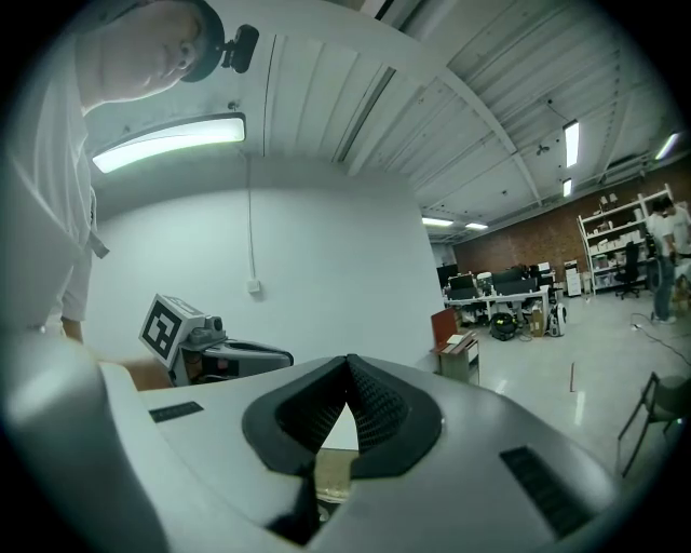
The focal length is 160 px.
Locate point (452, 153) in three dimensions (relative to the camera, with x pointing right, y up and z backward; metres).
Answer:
(1.367, 1.577, -1.615)

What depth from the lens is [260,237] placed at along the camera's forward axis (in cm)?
113.4

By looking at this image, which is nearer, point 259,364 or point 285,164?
point 259,364

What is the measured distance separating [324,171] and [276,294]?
127.1cm

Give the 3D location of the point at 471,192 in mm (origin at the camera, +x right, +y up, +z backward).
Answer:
(2503, 1667, -2639)

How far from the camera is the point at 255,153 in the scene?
120.7 centimetres

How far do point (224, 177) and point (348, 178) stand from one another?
118.9 cm

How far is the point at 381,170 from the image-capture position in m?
1.83

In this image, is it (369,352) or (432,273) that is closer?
(369,352)

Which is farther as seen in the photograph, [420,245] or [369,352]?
[420,245]

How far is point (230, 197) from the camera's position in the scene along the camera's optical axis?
1.07 m

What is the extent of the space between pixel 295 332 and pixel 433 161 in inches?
100.78

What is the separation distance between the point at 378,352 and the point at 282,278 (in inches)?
40.79

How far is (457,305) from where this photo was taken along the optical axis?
3620mm

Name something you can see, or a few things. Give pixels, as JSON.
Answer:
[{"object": "pale tan padded stool", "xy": [329, 476]}]

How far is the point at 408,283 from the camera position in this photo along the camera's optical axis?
165.0 centimetres

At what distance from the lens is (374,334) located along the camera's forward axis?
4.536ft

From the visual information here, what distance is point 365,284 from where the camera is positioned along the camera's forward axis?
1.43m
